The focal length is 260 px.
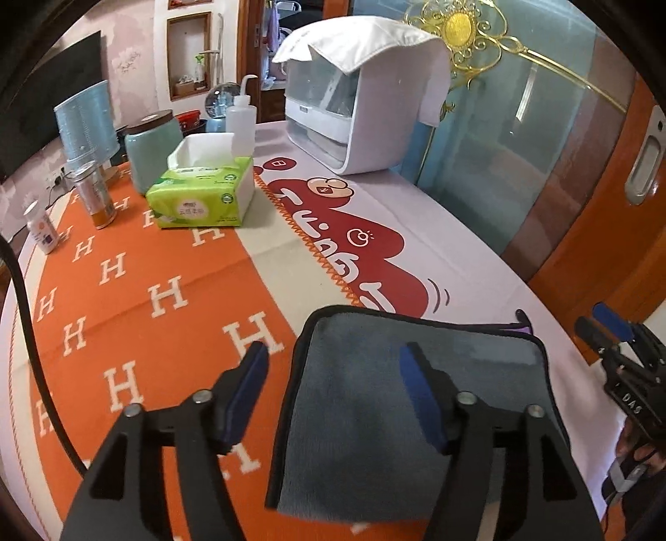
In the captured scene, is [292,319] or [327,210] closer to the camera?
[292,319]

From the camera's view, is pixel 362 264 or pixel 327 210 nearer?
pixel 362 264

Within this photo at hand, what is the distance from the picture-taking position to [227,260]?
0.280m

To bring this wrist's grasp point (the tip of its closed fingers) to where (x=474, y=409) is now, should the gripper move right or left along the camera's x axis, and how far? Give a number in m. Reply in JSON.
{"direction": "right", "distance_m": 0.046}

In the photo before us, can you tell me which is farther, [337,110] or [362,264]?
[337,110]

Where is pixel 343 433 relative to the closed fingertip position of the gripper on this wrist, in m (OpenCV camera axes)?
(0.009, 0.077, 0.034)

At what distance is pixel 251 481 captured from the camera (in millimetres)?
145

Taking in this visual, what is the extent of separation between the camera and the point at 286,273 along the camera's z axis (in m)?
0.276

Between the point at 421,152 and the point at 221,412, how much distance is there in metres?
0.510

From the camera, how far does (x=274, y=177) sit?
0.408 meters

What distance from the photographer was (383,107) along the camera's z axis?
32.4cm

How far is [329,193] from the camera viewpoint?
38.9cm

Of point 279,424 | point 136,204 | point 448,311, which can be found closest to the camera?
point 279,424

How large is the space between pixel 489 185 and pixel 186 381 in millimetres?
520

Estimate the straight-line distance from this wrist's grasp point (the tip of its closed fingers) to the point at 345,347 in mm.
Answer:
90

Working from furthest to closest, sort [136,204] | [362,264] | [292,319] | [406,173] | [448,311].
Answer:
[406,173] > [136,204] > [362,264] > [448,311] > [292,319]

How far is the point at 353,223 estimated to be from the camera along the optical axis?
1.136 feet

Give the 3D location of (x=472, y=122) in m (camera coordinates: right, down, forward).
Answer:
(0.240, -0.272, 0.324)

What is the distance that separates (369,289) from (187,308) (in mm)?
195

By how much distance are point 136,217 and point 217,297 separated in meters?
0.243

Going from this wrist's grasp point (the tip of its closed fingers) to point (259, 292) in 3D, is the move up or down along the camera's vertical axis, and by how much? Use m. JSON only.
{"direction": "up", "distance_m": 0.024}

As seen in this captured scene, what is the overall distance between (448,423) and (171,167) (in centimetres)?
38.9

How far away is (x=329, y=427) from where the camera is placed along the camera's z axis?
16.5cm

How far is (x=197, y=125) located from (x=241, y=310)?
1.500 m

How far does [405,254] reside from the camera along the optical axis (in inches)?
12.53

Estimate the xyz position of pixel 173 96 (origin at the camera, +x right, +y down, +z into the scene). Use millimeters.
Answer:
(-1021, -1201, 1084)

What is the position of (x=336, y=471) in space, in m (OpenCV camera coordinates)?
(0.004, 0.130, 0.140)
